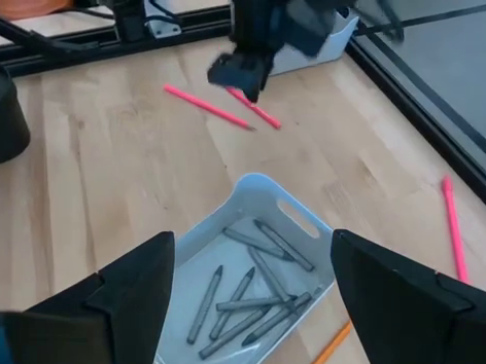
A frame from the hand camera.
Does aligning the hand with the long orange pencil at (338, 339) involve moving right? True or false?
true

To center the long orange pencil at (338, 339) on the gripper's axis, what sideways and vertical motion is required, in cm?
right by 11.0 cm / down by 20.8 cm

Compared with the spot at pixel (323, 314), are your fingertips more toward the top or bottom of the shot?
top

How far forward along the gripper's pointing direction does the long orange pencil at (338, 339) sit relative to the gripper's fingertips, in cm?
approx. 16.3 cm

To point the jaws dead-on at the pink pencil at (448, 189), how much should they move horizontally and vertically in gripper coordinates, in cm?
right by 29.1 cm / down by 10.1 cm

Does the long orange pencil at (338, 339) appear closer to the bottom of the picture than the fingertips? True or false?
true

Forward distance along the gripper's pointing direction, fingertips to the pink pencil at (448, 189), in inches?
approx. 12.2 in

